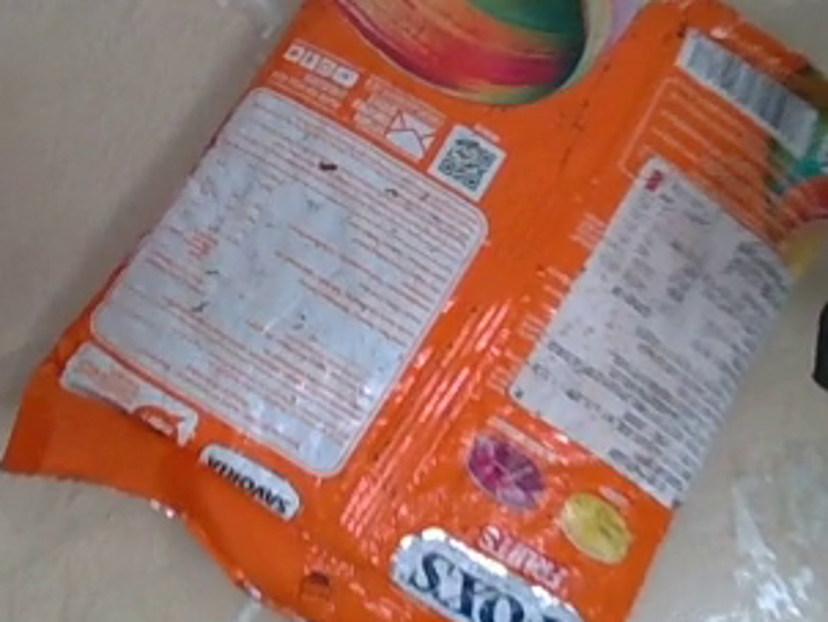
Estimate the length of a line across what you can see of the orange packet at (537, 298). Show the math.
True size: about 12.1 cm
Edges: (222, 130), (729, 401)
Size in the image = sqrt((729 - 222)^2 + (401 - 130)^2) = 575 px
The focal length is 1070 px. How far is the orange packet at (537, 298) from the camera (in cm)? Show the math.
Distance = focal length * true size / size in the image = 1070 * 12.1 / 575 = 22.5 cm
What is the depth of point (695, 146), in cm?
22.7
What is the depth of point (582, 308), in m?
0.22
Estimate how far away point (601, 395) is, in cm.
21.9
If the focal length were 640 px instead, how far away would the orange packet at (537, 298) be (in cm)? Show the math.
Distance = focal length * true size / size in the image = 640 * 12.1 / 575 = 13.5 cm
